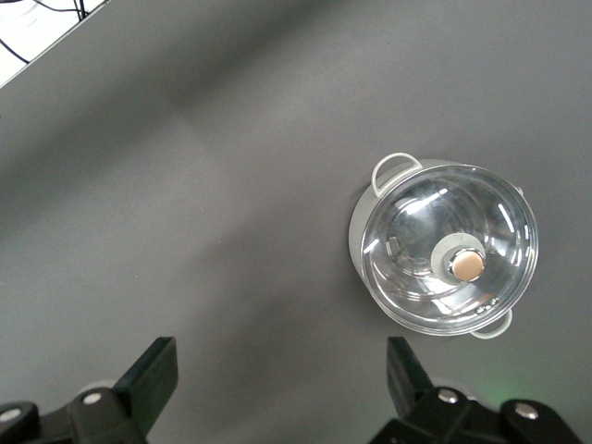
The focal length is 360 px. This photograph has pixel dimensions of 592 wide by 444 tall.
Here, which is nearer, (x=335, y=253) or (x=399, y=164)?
(x=399, y=164)

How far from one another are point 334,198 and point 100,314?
470 mm

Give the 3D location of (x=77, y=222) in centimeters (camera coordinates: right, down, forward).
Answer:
(-38.4, -0.2, 61.6)

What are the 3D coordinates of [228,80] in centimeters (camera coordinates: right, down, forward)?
(-11.4, -22.9, 57.3)

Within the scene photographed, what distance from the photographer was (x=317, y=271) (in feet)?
2.06

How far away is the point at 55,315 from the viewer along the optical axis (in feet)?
2.12

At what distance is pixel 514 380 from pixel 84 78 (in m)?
0.92

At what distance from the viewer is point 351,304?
0.64 metres

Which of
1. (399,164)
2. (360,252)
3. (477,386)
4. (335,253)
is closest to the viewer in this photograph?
(360,252)

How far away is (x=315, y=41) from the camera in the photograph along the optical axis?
562mm

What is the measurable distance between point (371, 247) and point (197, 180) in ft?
1.01

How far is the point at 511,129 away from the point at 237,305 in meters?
0.55

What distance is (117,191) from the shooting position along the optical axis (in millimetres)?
606

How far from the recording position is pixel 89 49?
567 mm

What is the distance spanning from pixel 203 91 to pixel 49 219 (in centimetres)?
34.9

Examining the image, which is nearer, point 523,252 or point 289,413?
point 523,252

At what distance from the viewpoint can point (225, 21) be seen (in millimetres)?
558

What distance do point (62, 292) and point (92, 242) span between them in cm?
11.2

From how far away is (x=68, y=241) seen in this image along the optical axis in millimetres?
622

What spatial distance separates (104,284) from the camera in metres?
0.64

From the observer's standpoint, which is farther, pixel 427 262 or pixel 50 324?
pixel 50 324

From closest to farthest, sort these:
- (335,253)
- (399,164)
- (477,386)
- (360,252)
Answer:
(360,252) < (399,164) < (335,253) < (477,386)

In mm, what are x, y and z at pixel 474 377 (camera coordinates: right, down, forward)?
(326, 288, 661)
